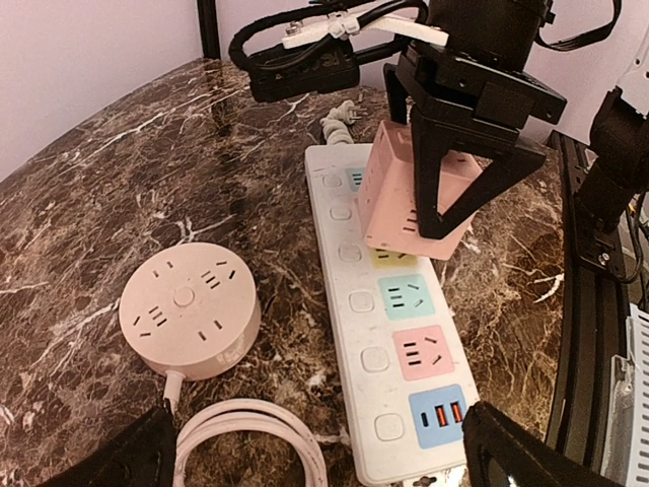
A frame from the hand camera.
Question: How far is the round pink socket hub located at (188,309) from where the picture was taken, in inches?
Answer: I'd estimate 8.6 inches.

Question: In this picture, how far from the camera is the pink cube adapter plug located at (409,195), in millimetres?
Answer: I'd estimate 178 millimetres.

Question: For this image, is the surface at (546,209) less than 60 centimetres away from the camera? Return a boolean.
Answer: True

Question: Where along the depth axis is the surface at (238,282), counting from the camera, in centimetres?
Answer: Roughly 23.4 centimetres.

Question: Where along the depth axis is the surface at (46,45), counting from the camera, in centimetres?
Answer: Roughly 36.9 centimetres from the viewpoint.

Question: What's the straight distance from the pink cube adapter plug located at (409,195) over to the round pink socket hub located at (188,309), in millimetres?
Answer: About 156 millimetres.

